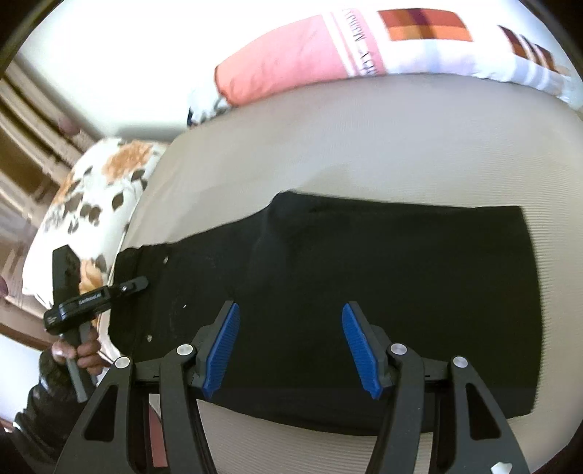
[request] Looking at this photo, what's the depth of the beige bed cover at [364, 138]? Use m.
[reply] 0.265 metres
[request] From the camera's point of view, is the spot at [376, 421] or the spot at [356, 273] farther away?
[reply] the spot at [356, 273]
[request] Could you estimate how far the spot at [218, 369] is from the camera? Use m.
[reply] 0.078 metres
[request] what depth is the spot at [182, 221] at
Use m.
[reply] 0.349 metres
[request] Give me the range from the camera to the spot at [416, 287]. Use m.
[reply] 0.166 metres
[request] How far does the spot at [297, 246] lie from the point of view of this shot? Use m.
[reply] 0.223 metres
